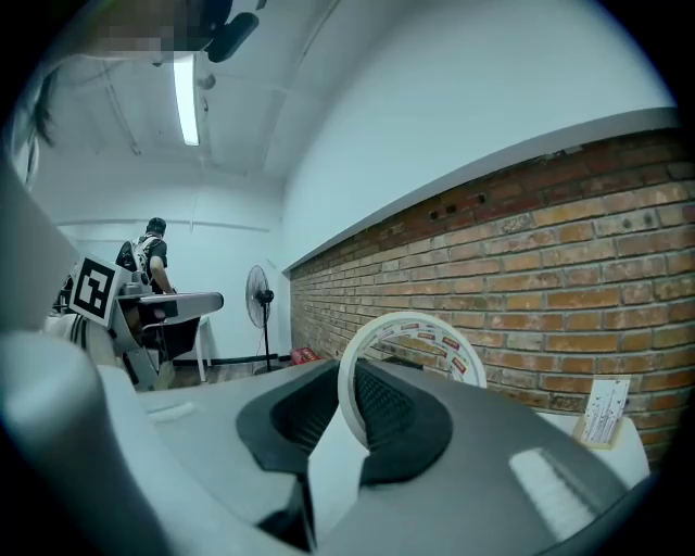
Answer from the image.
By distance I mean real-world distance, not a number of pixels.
> What's the spatial distance between the spot at (331, 182) and the spot at (460, 205)? Tell me briefly.
~935 mm
> Taking the spot at (331, 182) as the reference, how far behind it is the spot at (230, 255) in depth? Tell me briefly.
Approximately 1255 mm.
> What's the depth of the spot at (324, 349) in this frame? Tell me briefly.
Roughly 1524 mm.
> What's the camera's distance to the spot at (460, 205)? Tell me briefly.
Maybe 532 mm.
